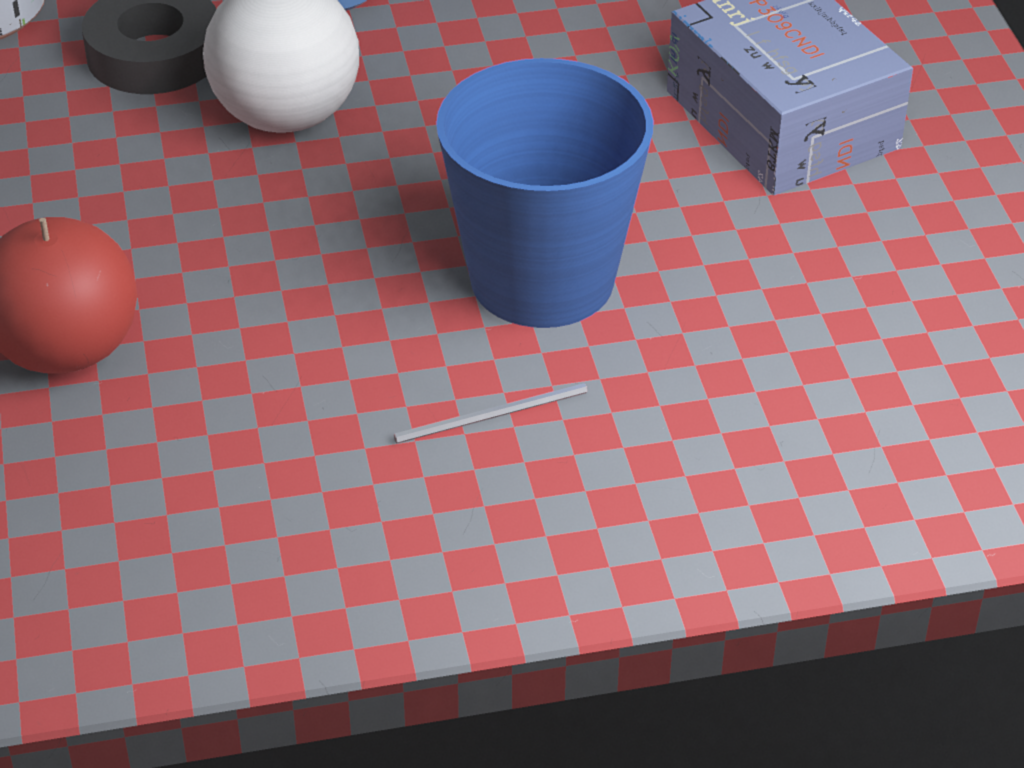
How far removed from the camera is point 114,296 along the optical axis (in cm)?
92.4

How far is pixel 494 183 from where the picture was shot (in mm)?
909

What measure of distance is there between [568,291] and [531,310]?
19mm

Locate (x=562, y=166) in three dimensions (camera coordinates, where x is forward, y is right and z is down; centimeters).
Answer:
(99.4, 2.2, -9.5)

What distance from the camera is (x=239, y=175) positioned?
1048mm

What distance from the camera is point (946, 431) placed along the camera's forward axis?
930 millimetres

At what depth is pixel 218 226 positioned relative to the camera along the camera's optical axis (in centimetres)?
102.2

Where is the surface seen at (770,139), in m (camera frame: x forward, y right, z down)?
(1.022, 0.116, -0.109)

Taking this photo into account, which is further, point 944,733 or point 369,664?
point 944,733

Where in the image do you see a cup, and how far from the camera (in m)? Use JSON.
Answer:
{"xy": [544, 142], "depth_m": 0.989}

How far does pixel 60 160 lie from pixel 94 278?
156 mm

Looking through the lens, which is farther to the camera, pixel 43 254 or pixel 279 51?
pixel 279 51

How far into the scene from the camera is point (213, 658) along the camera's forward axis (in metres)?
0.843

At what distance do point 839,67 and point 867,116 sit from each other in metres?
0.026

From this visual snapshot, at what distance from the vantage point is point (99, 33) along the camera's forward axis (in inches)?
43.15

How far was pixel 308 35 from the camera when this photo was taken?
102.3 cm

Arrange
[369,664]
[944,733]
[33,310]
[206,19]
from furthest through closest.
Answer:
[944,733] > [206,19] > [33,310] > [369,664]

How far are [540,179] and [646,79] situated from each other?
129mm
